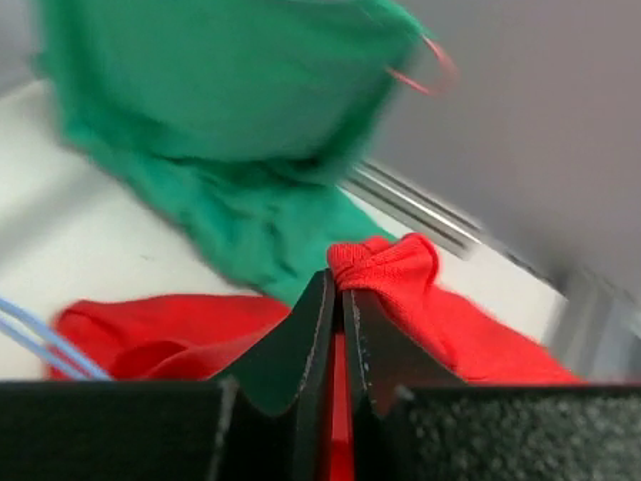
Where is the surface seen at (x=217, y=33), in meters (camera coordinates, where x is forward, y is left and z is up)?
(0.461, 0.085, 0.172)

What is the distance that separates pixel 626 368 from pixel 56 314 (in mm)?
632

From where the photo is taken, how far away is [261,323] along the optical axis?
0.56 m

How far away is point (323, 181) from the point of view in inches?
22.79

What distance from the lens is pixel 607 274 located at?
0.72m

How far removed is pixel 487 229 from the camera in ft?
2.50

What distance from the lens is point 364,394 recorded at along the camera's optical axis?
0.238 ft

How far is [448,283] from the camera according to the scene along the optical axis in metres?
0.68

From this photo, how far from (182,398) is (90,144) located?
673 mm

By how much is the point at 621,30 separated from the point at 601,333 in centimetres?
36.2

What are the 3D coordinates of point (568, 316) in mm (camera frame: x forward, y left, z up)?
(683, -309, -94)

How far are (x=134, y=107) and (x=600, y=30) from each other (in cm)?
48.4

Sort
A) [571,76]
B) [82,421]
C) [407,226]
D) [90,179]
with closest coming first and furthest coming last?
[82,421]
[571,76]
[90,179]
[407,226]

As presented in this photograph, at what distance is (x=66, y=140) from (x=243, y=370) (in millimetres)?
666

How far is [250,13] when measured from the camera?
43.0 centimetres

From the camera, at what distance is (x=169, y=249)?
615 millimetres

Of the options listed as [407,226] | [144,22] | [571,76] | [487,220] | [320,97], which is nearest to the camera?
[320,97]

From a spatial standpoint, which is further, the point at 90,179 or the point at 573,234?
the point at 573,234

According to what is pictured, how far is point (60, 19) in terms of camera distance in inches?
21.51

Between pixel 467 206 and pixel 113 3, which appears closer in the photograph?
pixel 113 3

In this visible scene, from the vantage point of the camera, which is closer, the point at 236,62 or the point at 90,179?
the point at 236,62

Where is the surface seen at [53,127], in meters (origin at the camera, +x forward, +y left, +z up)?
(0.676, 0.319, 0.135)

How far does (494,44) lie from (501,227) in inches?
10.36
